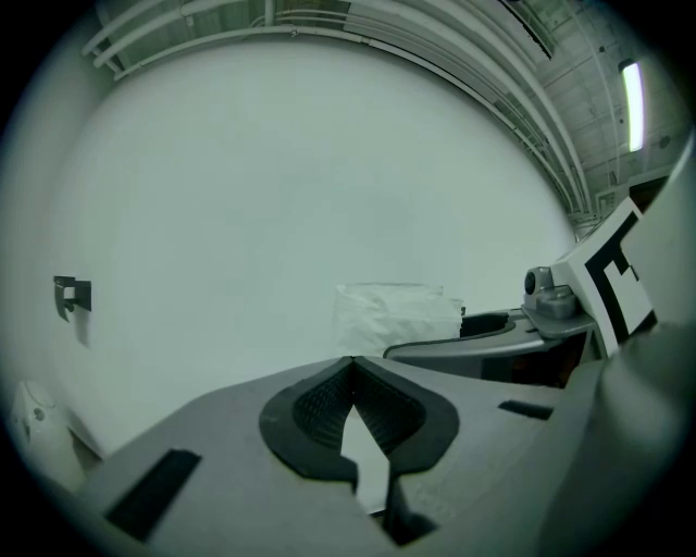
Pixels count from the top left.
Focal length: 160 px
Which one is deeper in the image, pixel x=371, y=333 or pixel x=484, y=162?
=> Pixel x=484, y=162.
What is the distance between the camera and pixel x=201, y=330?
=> 0.286 m.
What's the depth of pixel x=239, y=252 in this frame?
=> 0.317 m.
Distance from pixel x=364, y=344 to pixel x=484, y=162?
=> 0.978 m.
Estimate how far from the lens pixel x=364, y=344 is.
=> 0.111 m.
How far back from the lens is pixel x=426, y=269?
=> 0.424 m.
